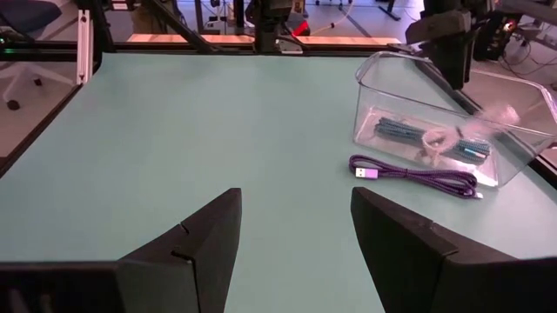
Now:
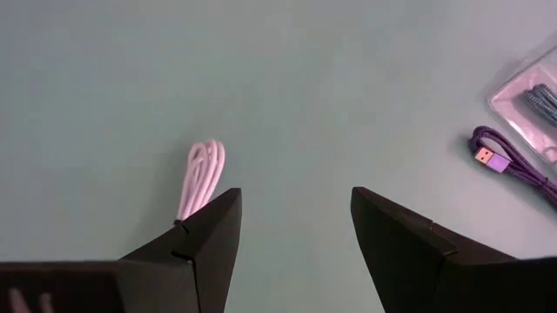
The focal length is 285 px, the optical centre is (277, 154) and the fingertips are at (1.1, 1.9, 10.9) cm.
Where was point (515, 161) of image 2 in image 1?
[383, 167]
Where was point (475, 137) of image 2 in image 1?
[350, 163]
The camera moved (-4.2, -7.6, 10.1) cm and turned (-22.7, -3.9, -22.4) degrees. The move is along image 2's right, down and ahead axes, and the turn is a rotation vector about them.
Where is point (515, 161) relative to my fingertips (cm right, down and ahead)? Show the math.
Match in image 1: (383, 167)
Lens distortion: small
With the camera's turn undone = (383, 167) rotated by (22.7, 3.9, 22.4) degrees = (418, 99)
Disparity in x = 418 − 515 = -97 px
Pixels from centre = 418 − 277 = 141 px
Depth = (focal length × move right − pixels from centre × move ahead) / disparity = (285 × (-4.2) − 141 × 10.1) / (-97) = (-1197 − 1424.1) / (-97) = -2621.1 / (-97) = 27.0 cm
Right of the camera ≈ 22.9 cm
Down from the camera ≈ 0.7 cm
Offset = (right, down, depth) − fingertips = (22.9, 0.7, 27.0) − (1.1, 1.9, 10.9) = (21.8, -1.2, 16.1) cm
Between the fingers? no
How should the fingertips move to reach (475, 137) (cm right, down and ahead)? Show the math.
Match in image 1: (350, 163)
Lens distortion: small
With the camera's turn undone = (350, 163) rotated by (22.7, 3.9, 22.4) degrees = (388, 82)
Disparity in x = 388 − 475 = -87 px
Pixels from centre = 388 − 277 = 111 px
Depth = (focal length × move right − pixels from centre × move ahead) / disparity = (285 × (-4.2) − 111 × 10.1) / (-87) = (-1197 − 1121.1) / (-87) = -2318.1 / (-87) = 26.6 cm
Right of the camera ≈ 18.7 cm
Down from the camera ≈ -1.6 cm
Offset = (right, down, depth) − fingertips = (18.7, -1.6, 26.6) − (1.1, 1.9, 10.9) = (17.6, -3.5, 15.7) cm
Between the fingers? no
